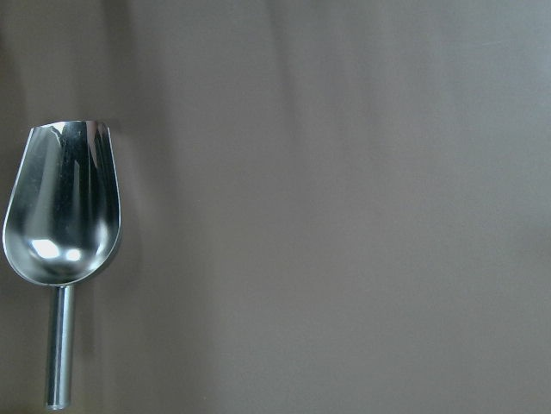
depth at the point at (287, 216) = 366 millimeters
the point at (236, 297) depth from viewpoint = 365 millimeters
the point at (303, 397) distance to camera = 363 millimeters
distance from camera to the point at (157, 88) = 368 millimeters
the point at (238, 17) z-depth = 368 millimeters
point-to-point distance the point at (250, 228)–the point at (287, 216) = 36 millimeters
